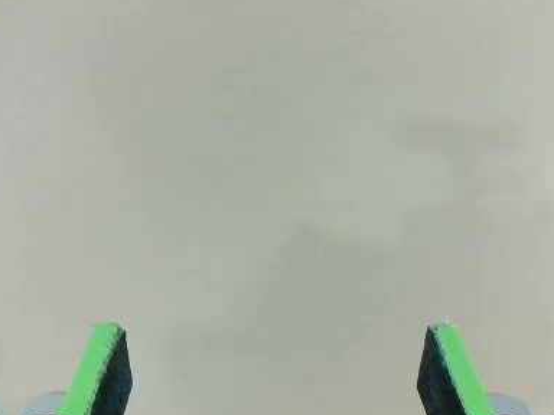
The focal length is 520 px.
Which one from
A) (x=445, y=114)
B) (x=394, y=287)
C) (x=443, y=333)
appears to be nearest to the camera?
(x=443, y=333)

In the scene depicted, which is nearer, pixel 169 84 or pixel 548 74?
pixel 169 84

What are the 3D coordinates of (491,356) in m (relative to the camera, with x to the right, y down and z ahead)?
(0.166, 0.116, 0.369)

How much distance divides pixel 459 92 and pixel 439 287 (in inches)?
5.26

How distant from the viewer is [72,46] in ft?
0.919

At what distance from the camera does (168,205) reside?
0.309 m

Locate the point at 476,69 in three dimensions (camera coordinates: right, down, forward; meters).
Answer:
(0.131, -0.091, 0.318)

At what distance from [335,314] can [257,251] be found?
0.070m

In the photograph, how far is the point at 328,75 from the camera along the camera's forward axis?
0.305 m

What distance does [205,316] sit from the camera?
0.328m

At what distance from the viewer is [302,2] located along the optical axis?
293mm

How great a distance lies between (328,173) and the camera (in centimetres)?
31.9

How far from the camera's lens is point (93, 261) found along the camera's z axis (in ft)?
1.018

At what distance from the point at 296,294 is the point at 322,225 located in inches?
1.91

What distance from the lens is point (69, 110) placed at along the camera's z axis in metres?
0.288

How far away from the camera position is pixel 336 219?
326 mm

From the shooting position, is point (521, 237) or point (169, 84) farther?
point (521, 237)

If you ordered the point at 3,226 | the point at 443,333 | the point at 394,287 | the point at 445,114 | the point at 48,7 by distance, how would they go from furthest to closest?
the point at 394,287 > the point at 445,114 > the point at 3,226 > the point at 48,7 > the point at 443,333

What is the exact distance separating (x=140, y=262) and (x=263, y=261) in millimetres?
77

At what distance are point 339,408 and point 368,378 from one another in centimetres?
3.1

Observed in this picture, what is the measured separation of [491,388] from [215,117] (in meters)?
0.297

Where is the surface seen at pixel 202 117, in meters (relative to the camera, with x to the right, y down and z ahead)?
(-0.044, -0.053, 0.301)

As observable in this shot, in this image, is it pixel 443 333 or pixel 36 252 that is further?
pixel 36 252
